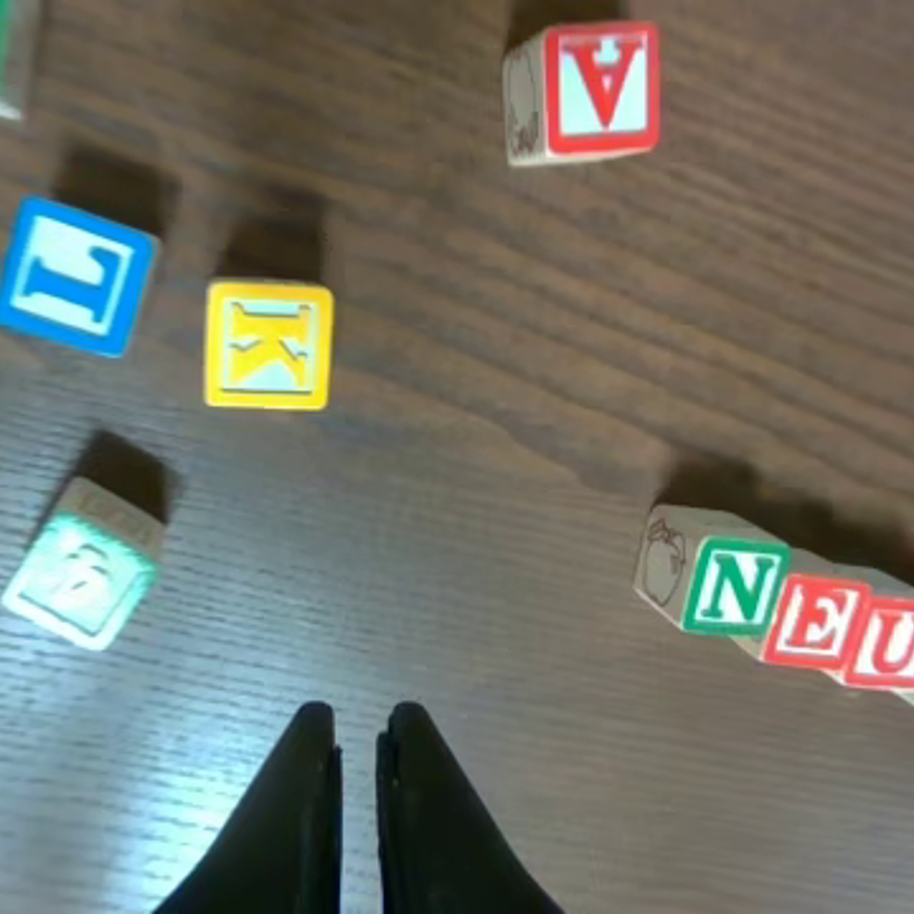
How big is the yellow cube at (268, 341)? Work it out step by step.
Actual size ≈ 3.0 cm
Endpoints: (265, 406), (272, 282)
Size in the image = √((272 - 265)² + (406 - 282)²) = 124 px
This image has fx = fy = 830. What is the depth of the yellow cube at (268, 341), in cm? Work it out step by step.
Distance = focal length × actual size / size in the image = 830 × 3.0 / 124 = 20.1 cm
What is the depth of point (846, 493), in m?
0.273
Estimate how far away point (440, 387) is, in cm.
24.2
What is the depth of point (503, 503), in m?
0.254
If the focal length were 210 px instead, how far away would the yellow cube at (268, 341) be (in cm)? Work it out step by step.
Distance = focal length × actual size / size in the image = 210 × 3.0 / 124 = 5.1 cm
